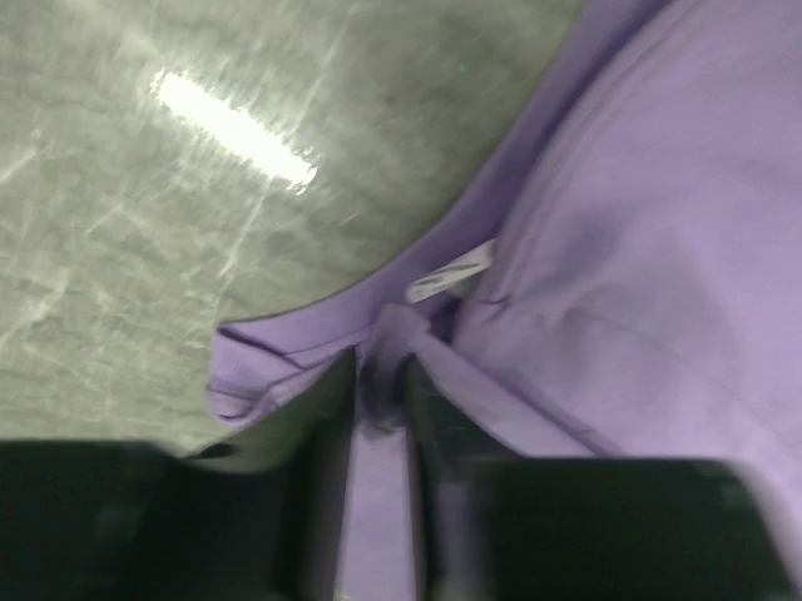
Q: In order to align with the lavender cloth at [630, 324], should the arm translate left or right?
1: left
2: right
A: 2: right
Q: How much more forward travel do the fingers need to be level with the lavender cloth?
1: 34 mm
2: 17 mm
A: 2: 17 mm
